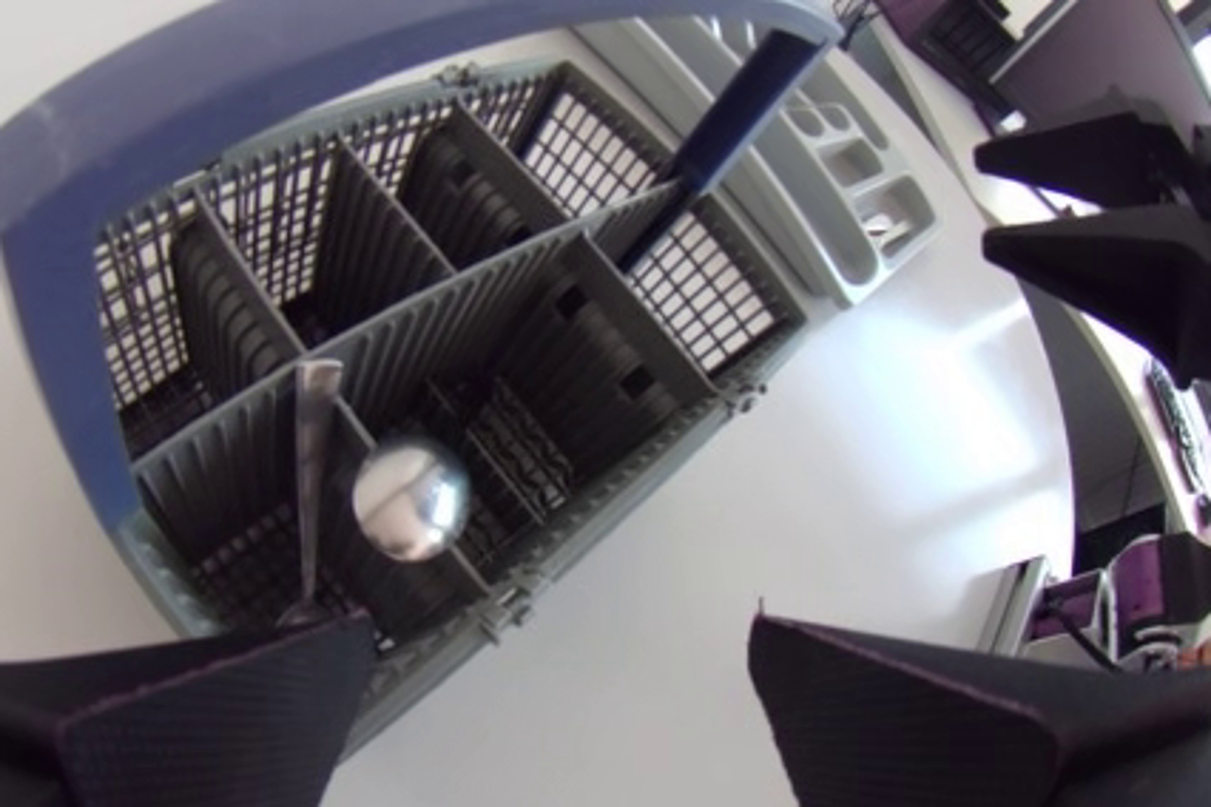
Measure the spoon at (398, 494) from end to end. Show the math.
Physical size ≈ 2.9 cm
Opposite edges: (356, 473), (465, 528)
Size in pixels = sqrt((465 - 356)^2 + (528 - 473)^2) = 122 px
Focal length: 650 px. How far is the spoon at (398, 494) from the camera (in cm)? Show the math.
Distance = focal length * physical size / size in pixels = 650 * 2.9 / 122 = 15.5 cm
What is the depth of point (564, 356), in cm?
23.3
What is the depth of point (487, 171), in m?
0.21
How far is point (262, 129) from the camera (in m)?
0.06
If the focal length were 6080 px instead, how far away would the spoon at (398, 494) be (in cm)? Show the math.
Distance = focal length * physical size / size in pixels = 6080 * 2.9 / 122 = 144.5 cm
